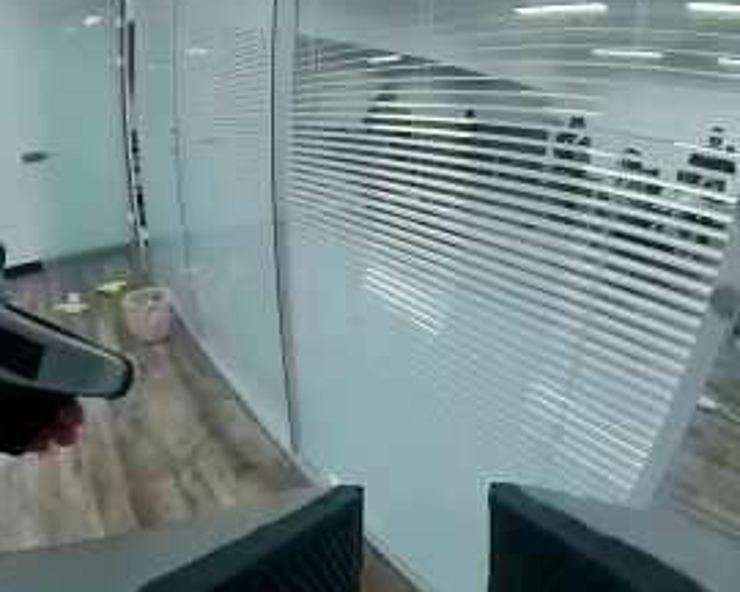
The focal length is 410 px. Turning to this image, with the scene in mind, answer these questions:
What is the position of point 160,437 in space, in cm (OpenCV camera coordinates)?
(-94.1, 62.7, 173.9)

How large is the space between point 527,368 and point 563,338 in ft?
0.308

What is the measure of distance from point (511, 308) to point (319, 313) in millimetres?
645

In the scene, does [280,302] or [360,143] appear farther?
[280,302]

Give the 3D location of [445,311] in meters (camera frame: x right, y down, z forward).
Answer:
(0.146, 0.030, 0.791)

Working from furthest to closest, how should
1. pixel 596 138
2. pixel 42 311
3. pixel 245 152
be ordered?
pixel 42 311 > pixel 245 152 > pixel 596 138

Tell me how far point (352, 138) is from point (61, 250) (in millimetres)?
3606

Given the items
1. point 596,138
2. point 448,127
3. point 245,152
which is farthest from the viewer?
point 245,152

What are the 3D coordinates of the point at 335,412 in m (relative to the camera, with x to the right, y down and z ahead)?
(-0.109, 0.359, 1.262)

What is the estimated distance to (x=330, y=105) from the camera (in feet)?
3.031

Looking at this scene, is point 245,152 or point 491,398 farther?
point 245,152

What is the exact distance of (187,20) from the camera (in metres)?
1.602

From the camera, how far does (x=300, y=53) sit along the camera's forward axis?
979 mm

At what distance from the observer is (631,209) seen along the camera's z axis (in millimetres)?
472

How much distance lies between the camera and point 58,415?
9.16 inches

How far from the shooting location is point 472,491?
85.5cm

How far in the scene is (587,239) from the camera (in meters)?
0.533

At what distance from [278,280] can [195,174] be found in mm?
839

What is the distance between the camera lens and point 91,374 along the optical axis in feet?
0.709

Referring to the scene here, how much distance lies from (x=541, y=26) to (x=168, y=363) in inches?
92.73

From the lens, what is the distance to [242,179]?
4.598 feet

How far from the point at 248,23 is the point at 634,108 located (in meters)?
1.214

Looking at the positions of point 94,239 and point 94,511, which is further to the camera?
point 94,239
